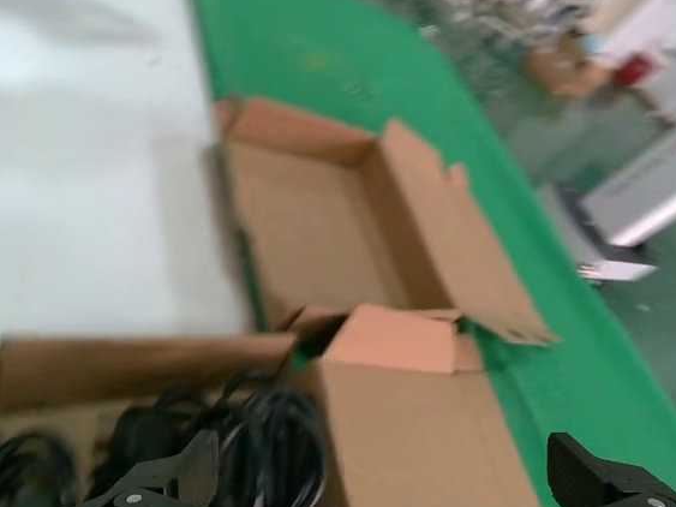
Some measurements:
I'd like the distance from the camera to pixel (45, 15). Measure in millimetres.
about 477 mm
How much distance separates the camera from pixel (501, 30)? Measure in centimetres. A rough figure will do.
about 495 cm
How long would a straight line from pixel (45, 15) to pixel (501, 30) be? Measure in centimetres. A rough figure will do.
about 537 cm
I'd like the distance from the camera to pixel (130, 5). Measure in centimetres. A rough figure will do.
about 56 cm
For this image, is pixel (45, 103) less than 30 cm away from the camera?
no
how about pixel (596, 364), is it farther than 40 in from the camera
no
